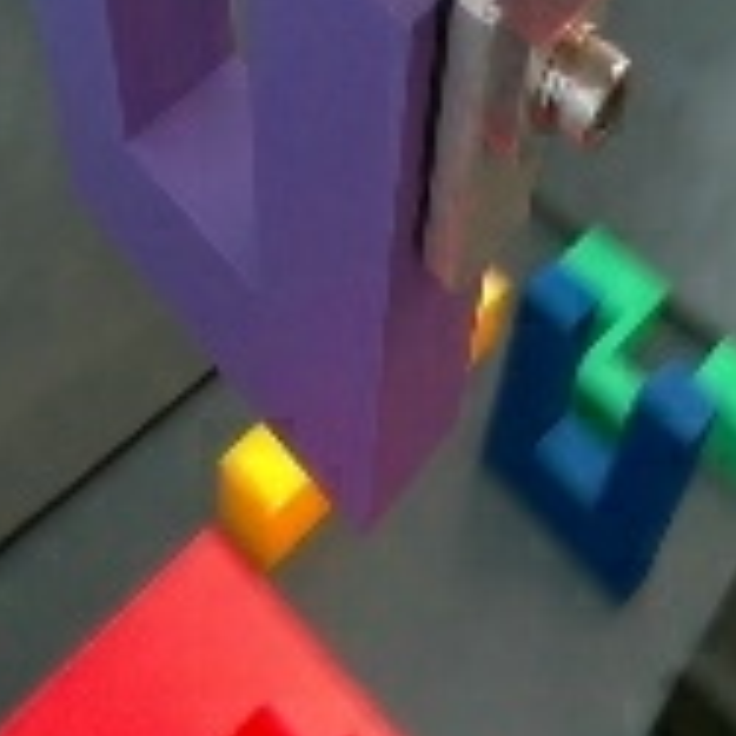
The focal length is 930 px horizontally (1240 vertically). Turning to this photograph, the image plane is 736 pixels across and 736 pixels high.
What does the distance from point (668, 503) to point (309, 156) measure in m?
0.36

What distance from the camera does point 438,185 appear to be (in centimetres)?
12.8

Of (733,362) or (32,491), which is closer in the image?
(32,491)

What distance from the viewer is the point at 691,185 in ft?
2.10

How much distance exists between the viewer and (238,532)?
18.71 inches

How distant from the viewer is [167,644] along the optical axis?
14.92 inches

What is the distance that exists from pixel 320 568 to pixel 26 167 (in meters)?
0.22

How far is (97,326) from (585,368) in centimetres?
28.0

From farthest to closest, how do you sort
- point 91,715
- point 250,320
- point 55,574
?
point 55,574, point 91,715, point 250,320

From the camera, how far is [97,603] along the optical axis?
44.6cm

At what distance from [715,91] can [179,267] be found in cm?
54.3

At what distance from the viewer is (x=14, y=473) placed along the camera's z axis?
1.489 feet

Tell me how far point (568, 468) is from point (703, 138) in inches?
9.73

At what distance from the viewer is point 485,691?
45.5 centimetres

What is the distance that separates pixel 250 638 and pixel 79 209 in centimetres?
20.4

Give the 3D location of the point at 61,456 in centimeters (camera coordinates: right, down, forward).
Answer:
(-15.8, 3.4, 47.1)

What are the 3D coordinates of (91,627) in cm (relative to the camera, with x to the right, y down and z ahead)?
(-13.3, 9.3, 43.8)

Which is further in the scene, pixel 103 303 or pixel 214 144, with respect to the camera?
pixel 103 303

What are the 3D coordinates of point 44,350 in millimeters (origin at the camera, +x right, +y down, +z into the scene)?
(-167, -7, 466)

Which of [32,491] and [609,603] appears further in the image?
[609,603]

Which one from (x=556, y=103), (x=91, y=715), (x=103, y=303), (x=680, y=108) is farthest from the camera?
(x=680, y=108)

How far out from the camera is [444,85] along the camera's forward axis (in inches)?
4.65

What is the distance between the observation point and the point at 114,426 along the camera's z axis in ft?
1.61
